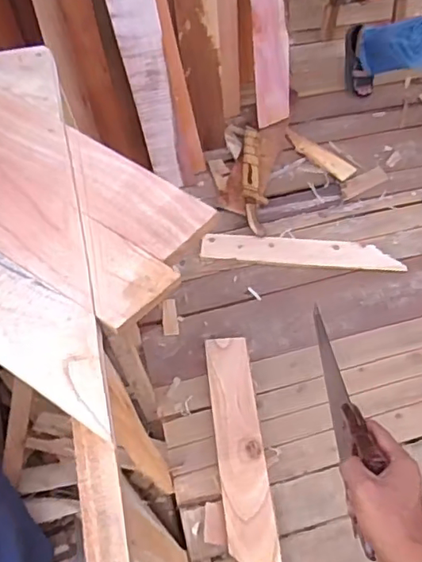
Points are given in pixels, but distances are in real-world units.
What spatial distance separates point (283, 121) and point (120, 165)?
1.24 m

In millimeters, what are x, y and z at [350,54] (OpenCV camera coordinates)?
(526, -854, 2008)

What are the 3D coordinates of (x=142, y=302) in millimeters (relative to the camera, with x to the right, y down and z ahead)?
(-91, 29, 760)

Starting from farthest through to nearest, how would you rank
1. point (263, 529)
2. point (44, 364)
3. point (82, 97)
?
point (82, 97) → point (263, 529) → point (44, 364)

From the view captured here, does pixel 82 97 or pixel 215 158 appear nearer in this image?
pixel 82 97

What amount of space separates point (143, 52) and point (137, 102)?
147 millimetres

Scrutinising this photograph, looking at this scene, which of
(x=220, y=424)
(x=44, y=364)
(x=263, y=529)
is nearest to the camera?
(x=44, y=364)

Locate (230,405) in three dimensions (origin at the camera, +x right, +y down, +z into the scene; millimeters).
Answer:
(54, 325, 1439)

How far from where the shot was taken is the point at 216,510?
1328mm

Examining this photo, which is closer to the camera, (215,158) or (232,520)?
(232,520)

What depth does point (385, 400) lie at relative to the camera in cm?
145.7

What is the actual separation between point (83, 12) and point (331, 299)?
3.401 ft

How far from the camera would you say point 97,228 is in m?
0.82

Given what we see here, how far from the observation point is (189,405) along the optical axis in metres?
1.46

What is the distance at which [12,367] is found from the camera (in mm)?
725

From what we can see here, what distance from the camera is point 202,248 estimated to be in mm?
1719

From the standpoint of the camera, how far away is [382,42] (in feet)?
5.80

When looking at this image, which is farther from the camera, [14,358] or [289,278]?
[289,278]

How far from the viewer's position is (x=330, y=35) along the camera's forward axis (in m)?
2.24

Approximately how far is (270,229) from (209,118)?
43.0 centimetres

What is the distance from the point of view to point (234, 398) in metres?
1.45

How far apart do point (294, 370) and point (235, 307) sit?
268 millimetres

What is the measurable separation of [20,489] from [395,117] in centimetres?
178.3
